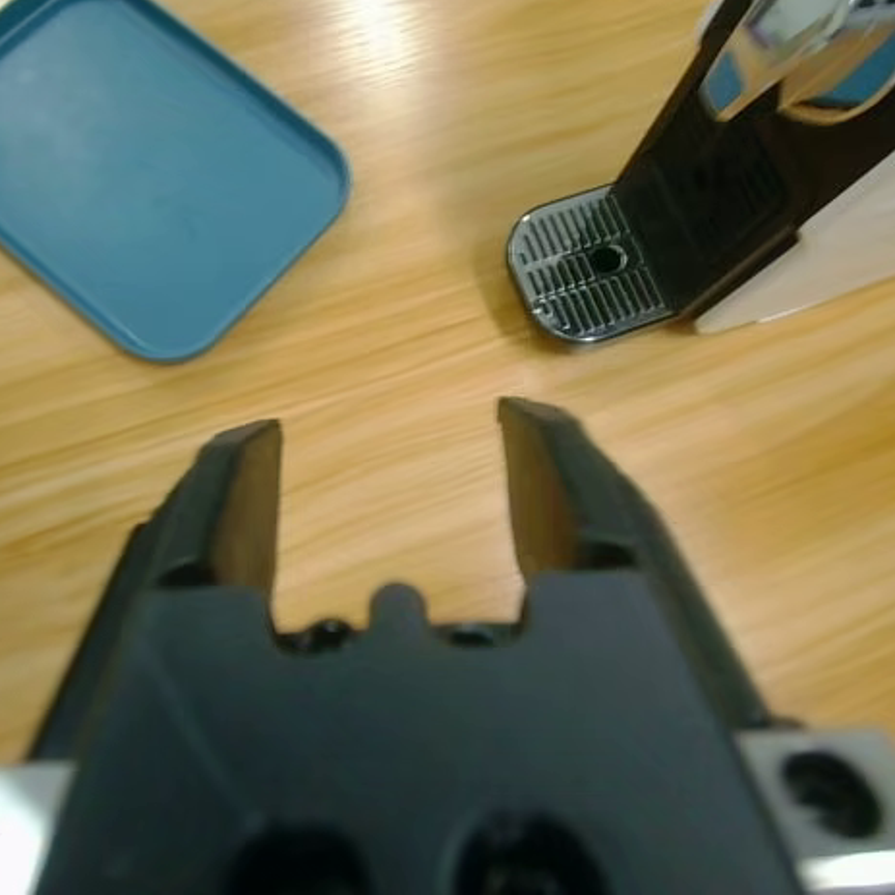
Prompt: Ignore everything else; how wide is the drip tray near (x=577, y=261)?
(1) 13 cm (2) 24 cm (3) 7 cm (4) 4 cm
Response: (3)

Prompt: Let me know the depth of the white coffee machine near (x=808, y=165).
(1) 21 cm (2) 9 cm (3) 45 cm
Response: (1)

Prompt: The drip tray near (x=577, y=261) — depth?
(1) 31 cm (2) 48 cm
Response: (1)

